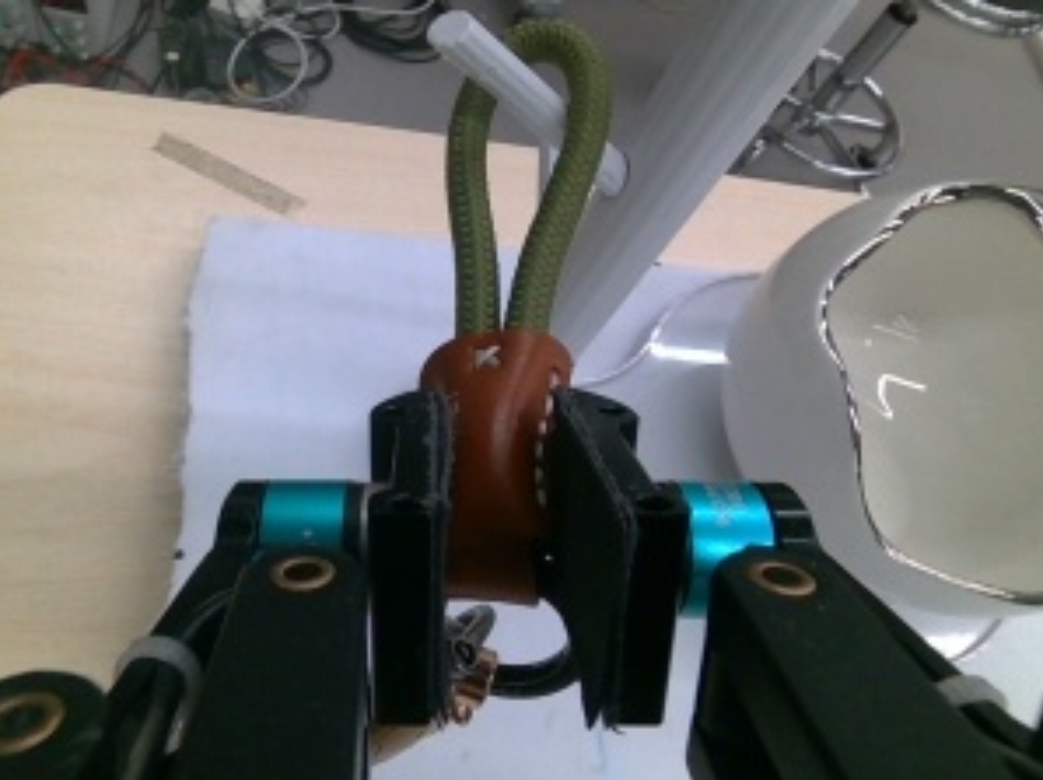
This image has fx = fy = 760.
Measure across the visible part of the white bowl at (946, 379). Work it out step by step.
Real size ≈ 12.4 cm
Edge pixels: (943, 187), (943, 610)
Size in pixels = 610 - 187 = 423 px
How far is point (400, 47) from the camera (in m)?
1.332
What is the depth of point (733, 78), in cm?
12.6
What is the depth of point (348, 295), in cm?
29.1
